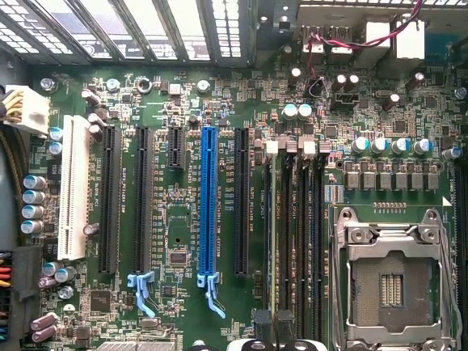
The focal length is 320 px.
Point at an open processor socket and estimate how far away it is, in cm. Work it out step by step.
Pixel: (393, 282)
Endpoints: (334, 290), (453, 290)
Span in pixels = 453 - 334 = 119 px
True span ≈ 7.8 cm
Distance = focal length · true span / span in pixels = 320 · 7.8 / 119 = 21.0 cm
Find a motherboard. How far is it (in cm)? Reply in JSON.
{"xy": [177, 242], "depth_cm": 20.3}
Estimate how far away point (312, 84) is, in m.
0.195
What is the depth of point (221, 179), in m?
0.206
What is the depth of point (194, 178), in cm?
20.5
